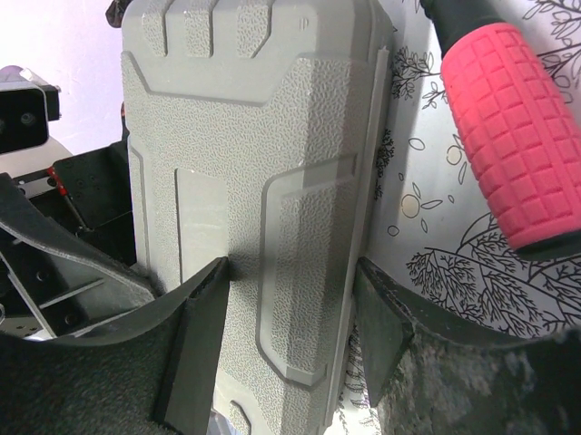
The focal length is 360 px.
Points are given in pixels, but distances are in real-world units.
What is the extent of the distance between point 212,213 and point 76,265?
0.10 metres

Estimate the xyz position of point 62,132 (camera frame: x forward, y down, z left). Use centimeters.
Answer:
(61.8, -15.7, 40.7)

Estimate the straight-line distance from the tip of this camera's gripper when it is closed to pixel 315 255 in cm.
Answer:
2.7

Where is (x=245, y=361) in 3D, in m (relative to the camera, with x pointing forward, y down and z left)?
(0.157, 0.062, 0.021)

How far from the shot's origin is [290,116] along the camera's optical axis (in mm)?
116

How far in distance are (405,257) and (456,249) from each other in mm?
24

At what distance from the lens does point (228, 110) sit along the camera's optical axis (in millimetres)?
131

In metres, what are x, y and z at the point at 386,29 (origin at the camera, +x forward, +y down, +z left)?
(0.118, -0.064, -0.031)

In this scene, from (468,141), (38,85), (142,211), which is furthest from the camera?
(38,85)

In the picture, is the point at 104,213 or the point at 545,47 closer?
the point at 545,47

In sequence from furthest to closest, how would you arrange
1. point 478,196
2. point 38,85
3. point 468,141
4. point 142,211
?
point 38,85 > point 142,211 > point 478,196 > point 468,141

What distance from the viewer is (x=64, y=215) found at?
230 millimetres

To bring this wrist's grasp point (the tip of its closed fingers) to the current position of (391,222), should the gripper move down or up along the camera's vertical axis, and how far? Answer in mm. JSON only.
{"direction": "up", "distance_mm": 18}

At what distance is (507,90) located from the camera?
77 mm

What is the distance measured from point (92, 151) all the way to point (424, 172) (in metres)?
0.23

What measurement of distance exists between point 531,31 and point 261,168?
0.09m

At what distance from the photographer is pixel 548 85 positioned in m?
0.08

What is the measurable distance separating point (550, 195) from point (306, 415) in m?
0.12

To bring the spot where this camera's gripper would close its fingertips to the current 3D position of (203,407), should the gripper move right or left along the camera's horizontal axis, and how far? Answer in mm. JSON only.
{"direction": "left", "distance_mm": 26}

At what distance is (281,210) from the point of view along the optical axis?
4.93 inches

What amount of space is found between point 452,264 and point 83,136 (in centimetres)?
69.4

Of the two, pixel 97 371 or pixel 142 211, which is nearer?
pixel 97 371

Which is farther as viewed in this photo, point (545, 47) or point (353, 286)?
point (353, 286)

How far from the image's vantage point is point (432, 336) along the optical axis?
67mm

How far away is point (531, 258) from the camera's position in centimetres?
7.8

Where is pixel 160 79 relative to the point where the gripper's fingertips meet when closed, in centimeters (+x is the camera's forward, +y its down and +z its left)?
(0.1, -7.9, 5.6)

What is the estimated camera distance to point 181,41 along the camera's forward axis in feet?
0.45
